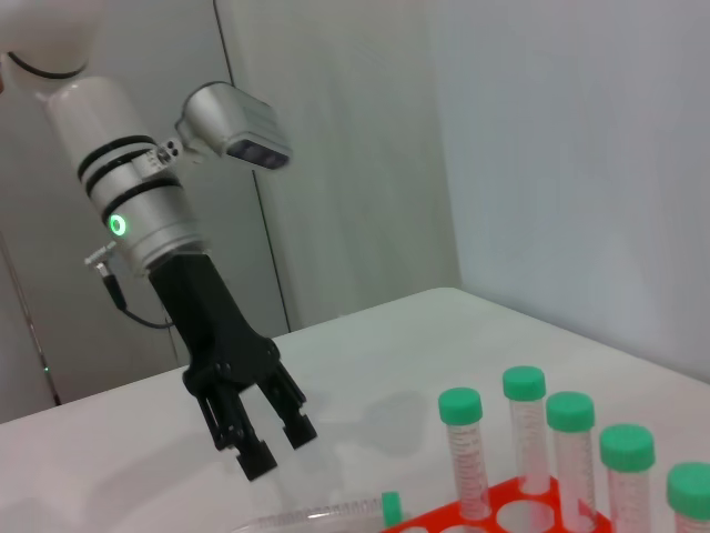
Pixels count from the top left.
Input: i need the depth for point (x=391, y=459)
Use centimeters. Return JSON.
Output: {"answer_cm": 55.7}
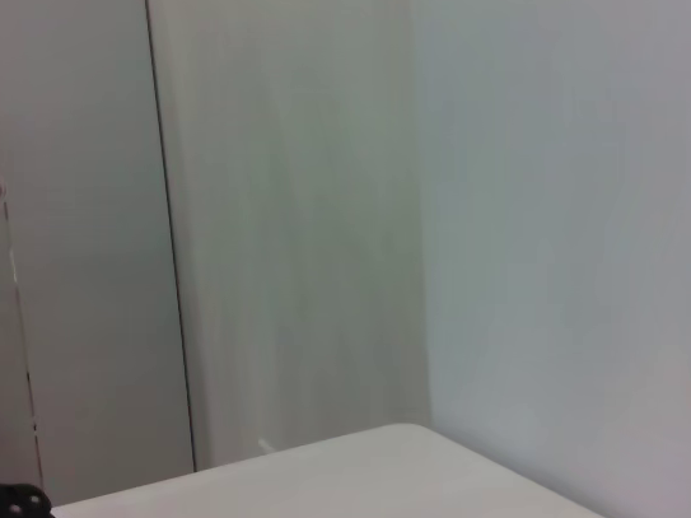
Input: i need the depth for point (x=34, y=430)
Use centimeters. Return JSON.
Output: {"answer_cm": 182.8}
